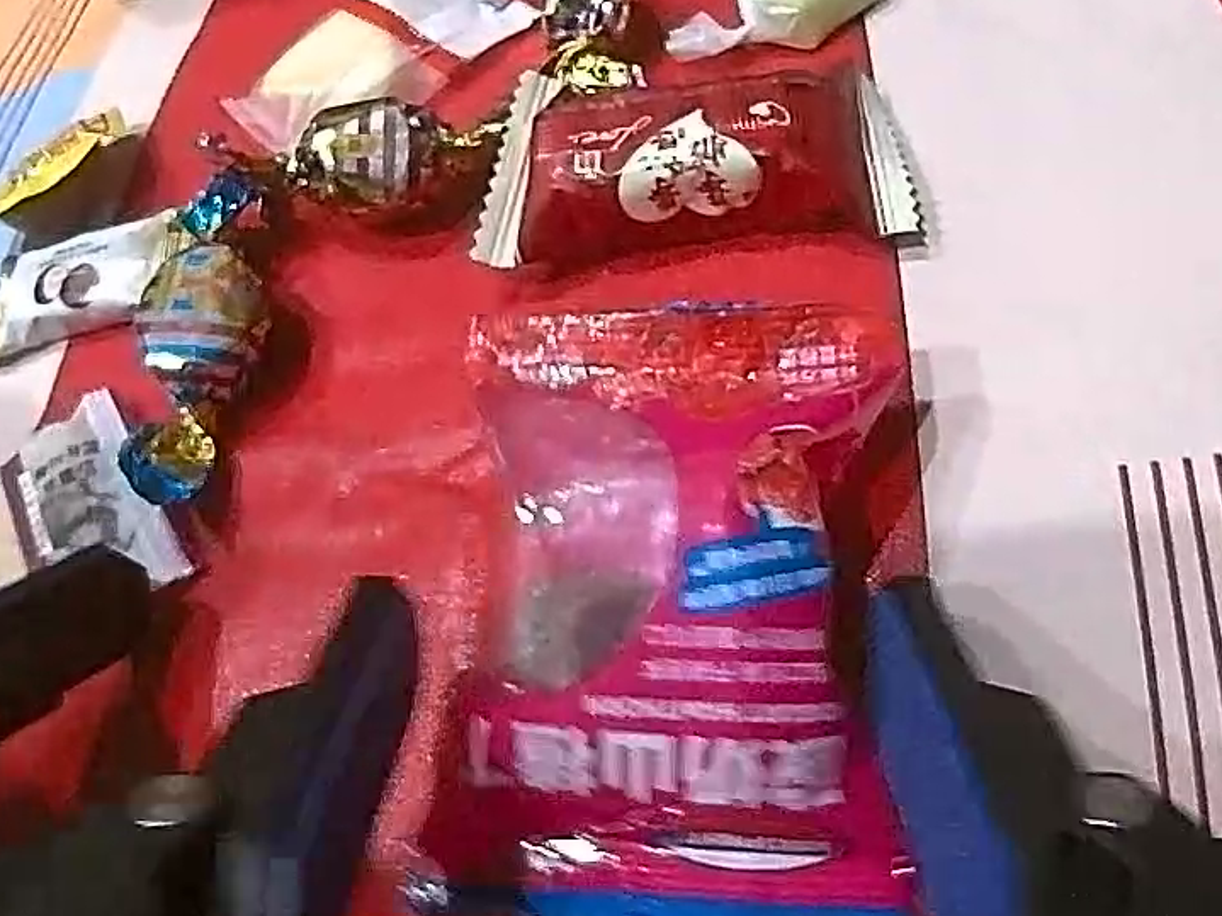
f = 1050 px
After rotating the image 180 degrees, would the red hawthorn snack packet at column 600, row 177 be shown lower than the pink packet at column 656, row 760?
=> Yes
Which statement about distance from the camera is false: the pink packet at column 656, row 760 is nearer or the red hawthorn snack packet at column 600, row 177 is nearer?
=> The red hawthorn snack packet is nearer
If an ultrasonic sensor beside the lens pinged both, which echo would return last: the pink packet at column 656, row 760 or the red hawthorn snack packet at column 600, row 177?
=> The red hawthorn snack packet
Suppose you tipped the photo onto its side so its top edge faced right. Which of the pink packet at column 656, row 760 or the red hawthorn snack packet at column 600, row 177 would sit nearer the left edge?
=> The pink packet
